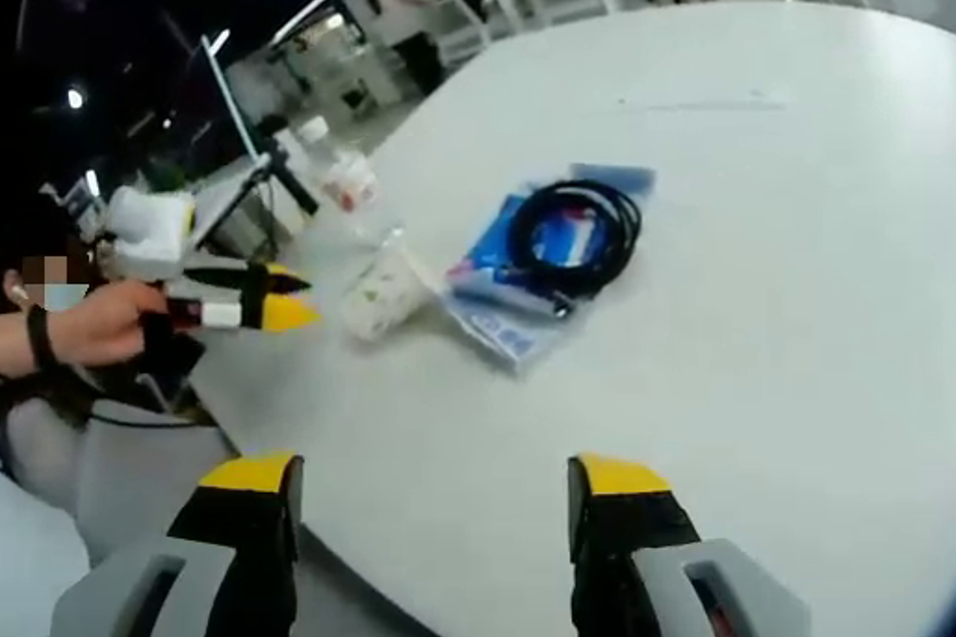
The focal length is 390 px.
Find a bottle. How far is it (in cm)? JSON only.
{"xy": [342, 171], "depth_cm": 42.1}
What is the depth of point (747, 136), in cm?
29.3
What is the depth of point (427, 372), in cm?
31.3
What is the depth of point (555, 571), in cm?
15.8
